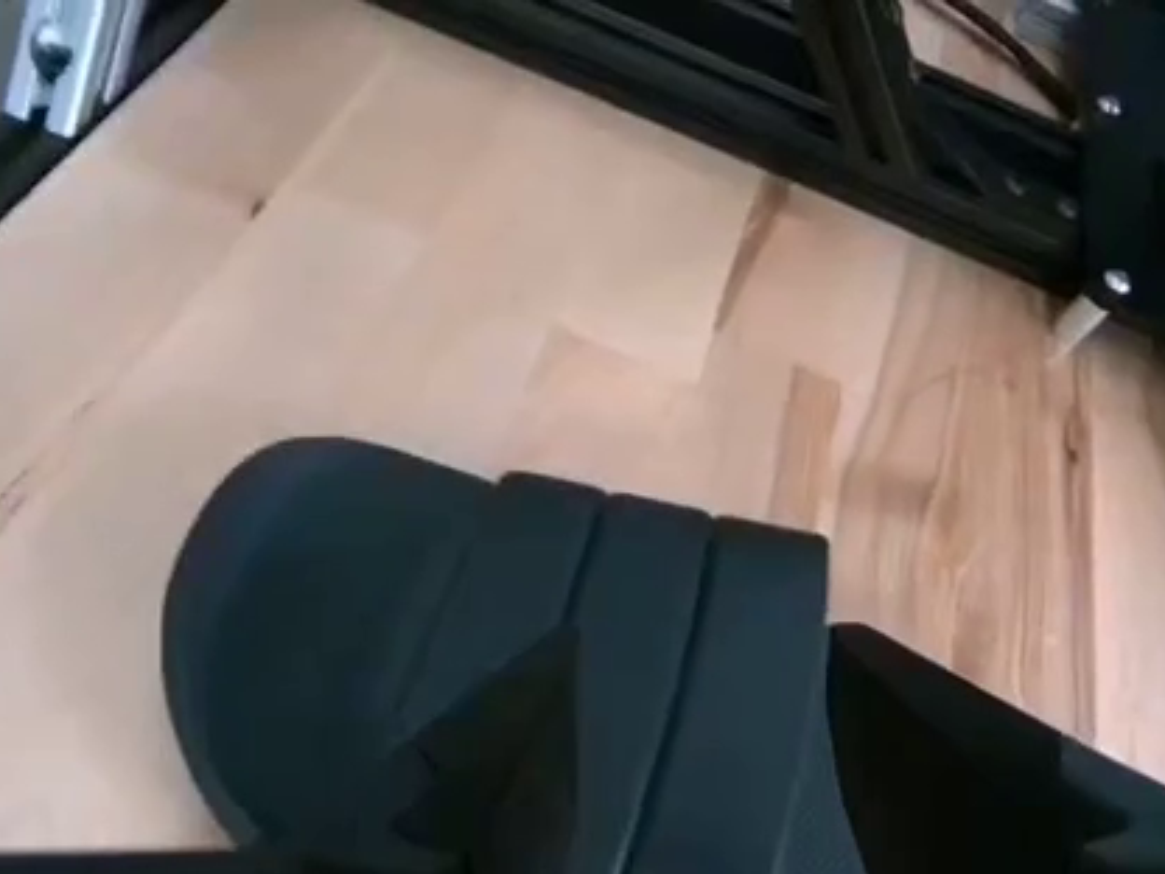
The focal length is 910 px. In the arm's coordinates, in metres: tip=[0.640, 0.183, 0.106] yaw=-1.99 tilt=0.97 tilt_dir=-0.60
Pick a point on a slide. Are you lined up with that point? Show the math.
Slide: pixel (653, 651)
Spot straight below the gripper: (630, 762)
Error right in the picture ≈ 0.004 m
Error up in the picture ≈ 0.019 m
Picture right, in the arm's axes = (cos(yaw), sin(yaw)) = (cos(-1.99), sin(-1.99)) = (-0.407, -0.913)
Picture up, in the arm's axes = (-sin(yaw), cos(yaw)) = (0.913, -0.407)
Move = error right × picture right + error up × picture up = 0.004 × (-0.407, -0.913) + 0.019 × (0.913, -0.407) = (0.016, -0.011) m
Target = tip + move = (0.640, 0.183) + (0.016, -0.011) = (0.656, 0.172) m
Length of the move = √(0.016² + (-0.011)²) = 0.019 m
Lined up (within 0.02 m)? 0.019 < 0.02, so yes
